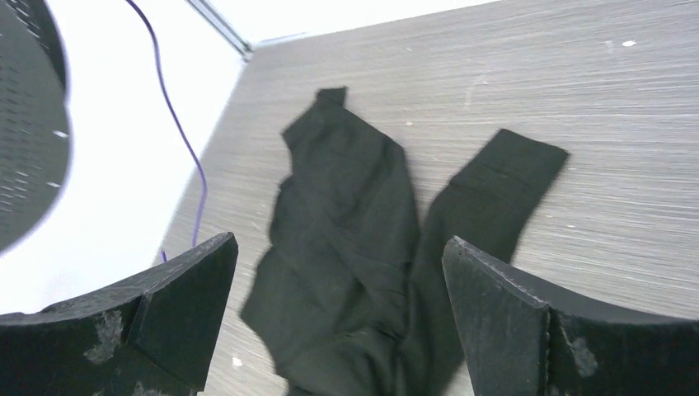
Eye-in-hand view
Operator: In terms of depth, which comes first from the camera: point (609, 120) or point (293, 21)?
a: point (609, 120) b: point (293, 21)
Robot: a
Operator: So how far away from us is point (253, 252) in this picture?
a: 56.8 cm b: 26.0 cm
Robot: a
Operator: Need depth of point (192, 234) from the camera.
a: 67.2 cm b: 7.0 cm c: 14.9 cm d: 31.6 cm
Robot: a
Operator: Camera-to-point (448, 208) range?
a: 86.9 cm b: 20.2 cm c: 9.8 cm d: 41.9 cm
Robot: d
Operator: How far does the camera sit from point (387, 379)?
a: 22.6 cm b: 32.8 cm
Robot: b
